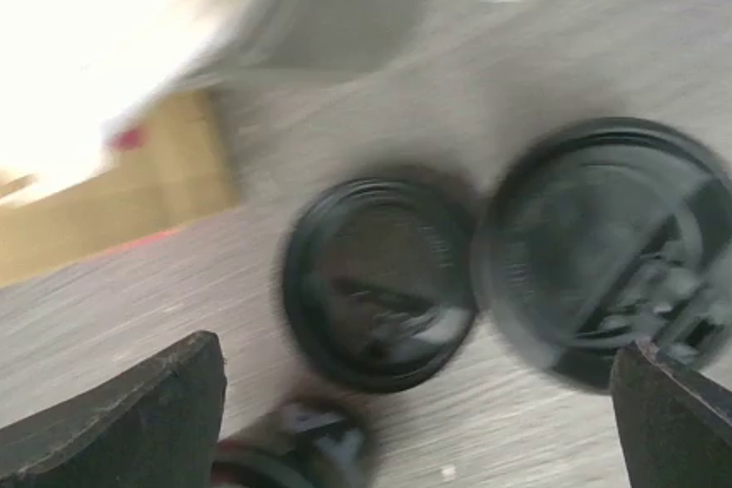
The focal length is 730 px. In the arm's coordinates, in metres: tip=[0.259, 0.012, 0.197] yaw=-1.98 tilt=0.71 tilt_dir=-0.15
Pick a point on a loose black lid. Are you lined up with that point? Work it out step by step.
Loose black lid: at (380, 279)
Where the gripper would land if lowered straight down: (479, 268)
Error right in the image ≈ -0.056 m
Error up in the image ≈ -0.022 m
Image right, in the arm's axes = (cos(yaw), sin(yaw)) = (cos(-1.98), sin(-1.98)) = (-0.398, -0.917)
Image up, in the arm's axes = (-sin(yaw), cos(yaw)) = (0.917, -0.398)
Move = error right × image right + error up × image up = -0.056 × (-0.398, -0.917) + (-0.022) × (0.917, -0.398) = (0.002, 0.060) m
Goal = tip + move = (0.259, 0.012) + (0.002, 0.060) = (0.261, 0.072) m
Distance to move = √(0.002² + 0.060²) = 0.060 m
Lined up (within 0.02 m)? 0.060 ≥ 0.02, so no
